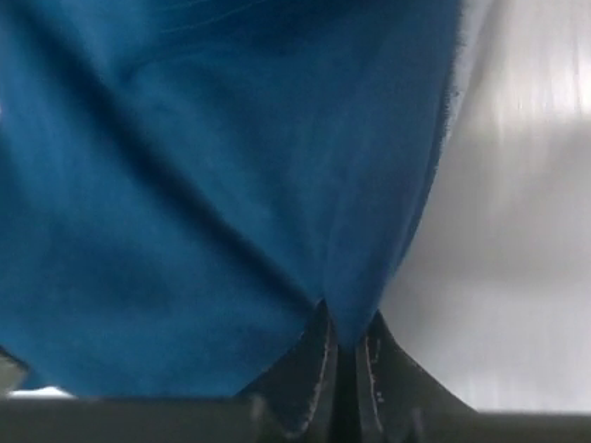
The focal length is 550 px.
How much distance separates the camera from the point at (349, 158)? 141 millimetres
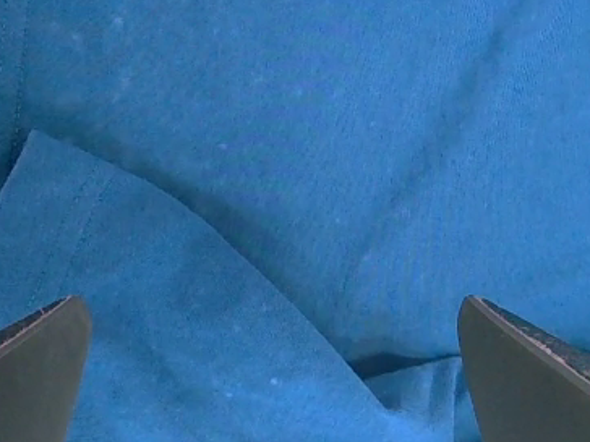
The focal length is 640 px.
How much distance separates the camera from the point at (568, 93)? 268 millimetres
